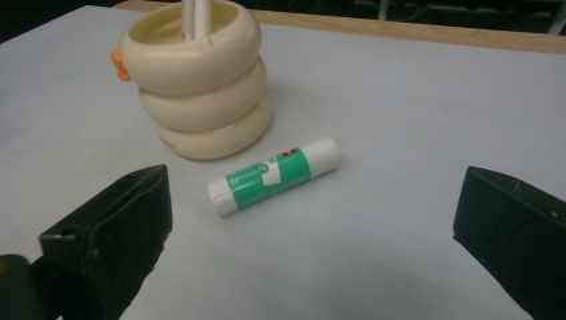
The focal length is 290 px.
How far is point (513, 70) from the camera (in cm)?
29.4
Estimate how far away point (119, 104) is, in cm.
31.6
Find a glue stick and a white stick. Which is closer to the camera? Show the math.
Glue stick: at (264, 179), depth ≈ 19.8 cm
White stick: at (190, 22), depth ≈ 22.1 cm
Compare the depths: 19.8 < 22.1
Closer to the camera: glue stick
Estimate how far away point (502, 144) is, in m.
0.23
